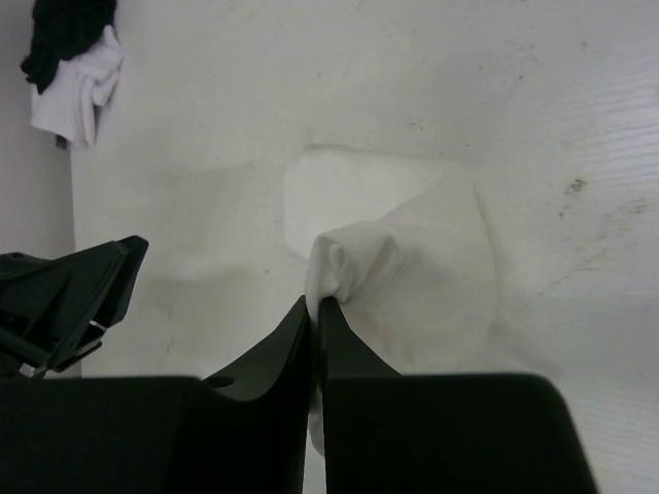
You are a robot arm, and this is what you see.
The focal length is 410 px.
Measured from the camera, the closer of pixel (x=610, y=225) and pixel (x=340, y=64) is pixel (x=610, y=225).
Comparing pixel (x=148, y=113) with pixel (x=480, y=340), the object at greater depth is pixel (x=148, y=113).
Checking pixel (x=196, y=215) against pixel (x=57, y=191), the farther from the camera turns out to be pixel (x=57, y=191).
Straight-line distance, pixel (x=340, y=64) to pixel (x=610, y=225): 9.0 in.
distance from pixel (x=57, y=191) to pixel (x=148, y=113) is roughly 12.7 in
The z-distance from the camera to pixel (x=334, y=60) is 13.1 in.
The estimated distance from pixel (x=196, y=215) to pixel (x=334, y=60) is 9.2 in.
